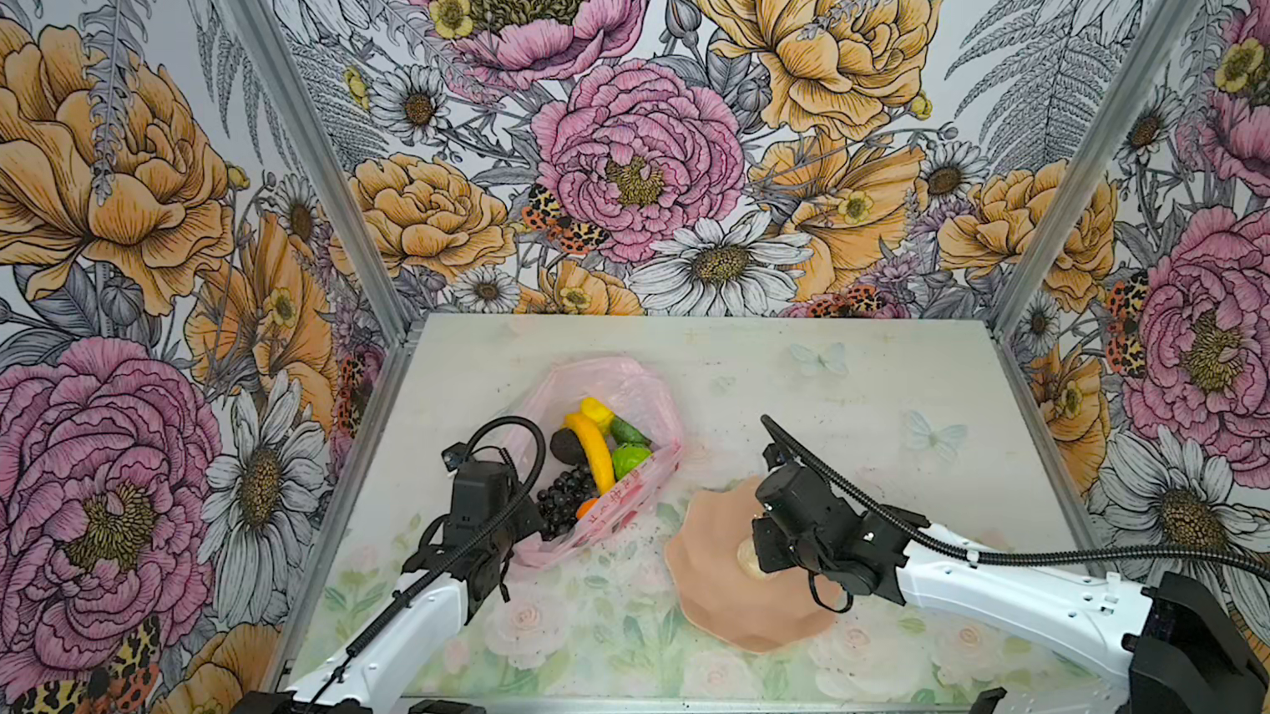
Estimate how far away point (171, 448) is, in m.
0.714
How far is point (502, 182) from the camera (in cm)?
103.9
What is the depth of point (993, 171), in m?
1.033
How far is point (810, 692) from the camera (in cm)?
82.1
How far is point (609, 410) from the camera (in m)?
1.020
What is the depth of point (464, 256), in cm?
115.9
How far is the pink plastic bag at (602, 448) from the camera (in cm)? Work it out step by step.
Physical size: about 29.4 cm
Edge pixels: (593, 541), (610, 356)
Apparent size = sqrt((610 - 593)^2 + (541 - 356)^2) = 186 px
Focal length: about 630 px
Distance = focal length * physical size / apparent size = 630 * 29.4 / 186 = 99.6 cm
